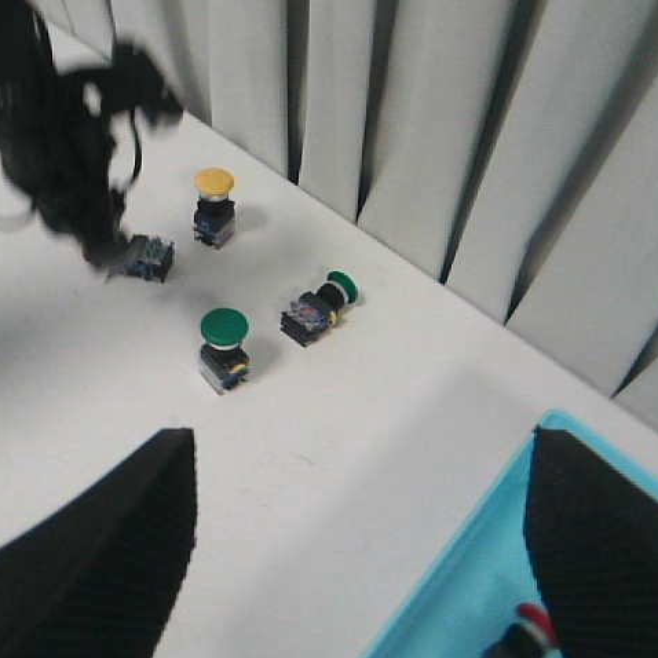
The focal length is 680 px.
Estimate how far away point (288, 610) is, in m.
0.494
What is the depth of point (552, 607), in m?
0.104
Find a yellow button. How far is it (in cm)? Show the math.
Position in the image: (215, 182)
Opposite edges: (194, 182), (233, 182)
Span in the image = 233 - 194 = 39 px
Actual span: about 3.7 cm
Distance = focal length * actual span / span in the image = 680 * 3.7 / 39 = 64.5 cm
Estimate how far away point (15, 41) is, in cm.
34.7
